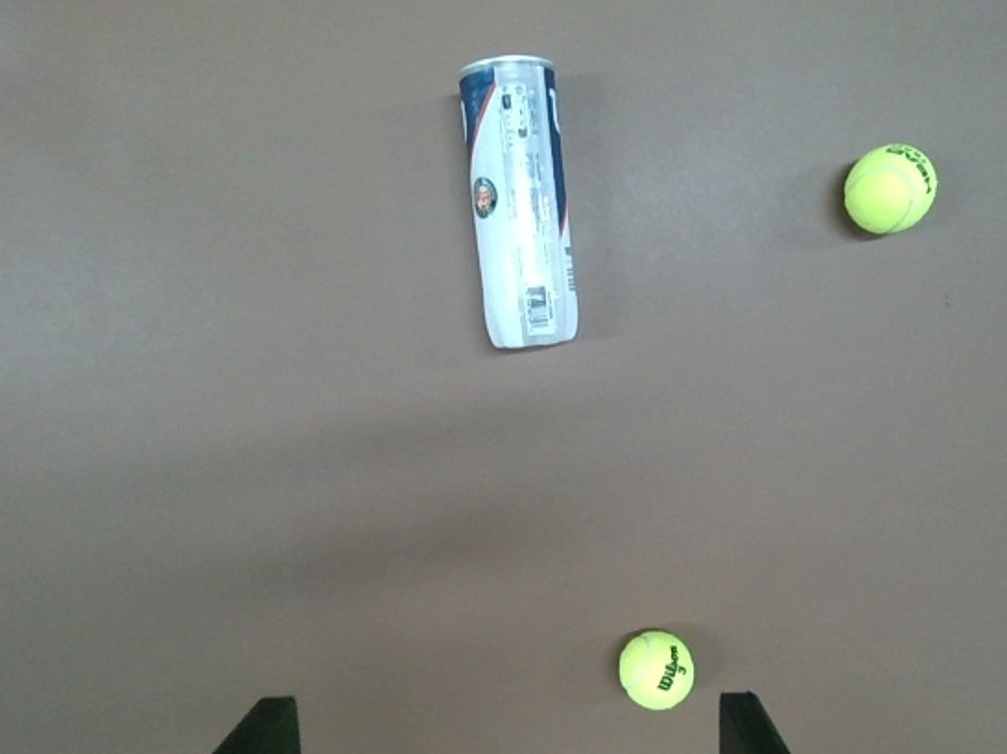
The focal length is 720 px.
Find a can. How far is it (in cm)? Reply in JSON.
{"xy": [509, 91], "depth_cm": 51.7}
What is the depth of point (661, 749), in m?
0.712
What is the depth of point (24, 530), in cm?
67.1
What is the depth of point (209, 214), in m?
0.608
